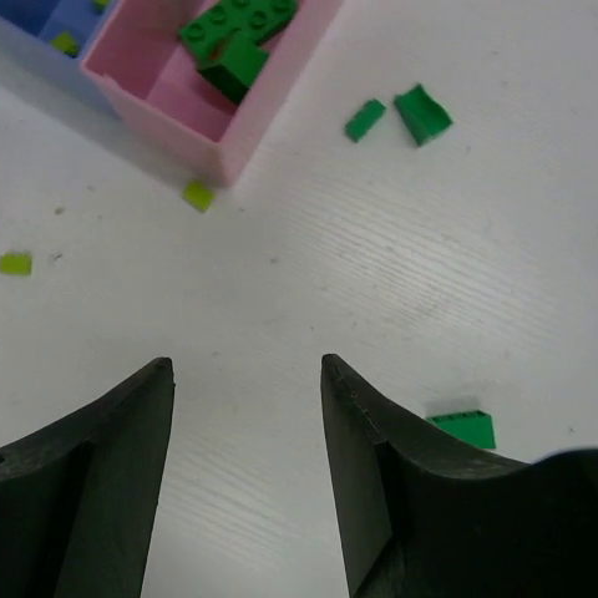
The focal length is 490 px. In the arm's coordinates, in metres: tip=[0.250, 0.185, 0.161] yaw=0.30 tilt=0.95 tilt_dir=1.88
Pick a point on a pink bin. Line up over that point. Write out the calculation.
Pink bin: pixel (138, 62)
Spot straight below the gripper: (260, 353)
Gap right in the picture ≈ -0.062 m
Gap up in the picture ≈ 0.153 m
Picture right, in the arm's axes = (cos(yaw), sin(yaw)) = (cos(0.30), sin(0.30)) = (0.955, 0.296)
Picture up, in the arm's axes = (-sin(yaw), cos(yaw)) = (-0.296, 0.955)
Move = gap right × picture right + gap up × picture up = -0.062 × (0.955, 0.296) + 0.153 × (-0.296, 0.955) = (-0.104, 0.128) m
Target = tip + move = (0.250, 0.185) + (-0.104, 0.128) = (0.146, 0.313) m
Distance to move = √((-0.104)² + 0.128²) = 0.165 m
Lined up before the move (within 0.02 m)? 0.165 ≥ 0.02, so no
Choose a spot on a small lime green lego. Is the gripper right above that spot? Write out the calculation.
Small lime green lego: pixel (14, 264)
Spot straight below the gripper: (260, 353)
Gap right in the picture ≈ -0.142 m
Gap up in the picture ≈ 0.052 m
Picture right, in the arm's axes = (cos(yaw), sin(yaw)) = (cos(0.30), sin(0.30)) = (0.955, 0.296)
Picture up, in the arm's axes = (-sin(yaw), cos(yaw)) = (-0.296, 0.955)
Move = gap right × picture right + gap up × picture up = -0.142 × (0.955, 0.296) + 0.052 × (-0.296, 0.955) = (-0.151, 0.008) m
Target = tip + move = (0.250, 0.185) + (-0.151, 0.008) = (0.099, 0.193) m
Distance to move = √((-0.151)² + 0.008²) = 0.151 m
Lined up (within 0.02 m)? 0.151 ≥ 0.02, so no
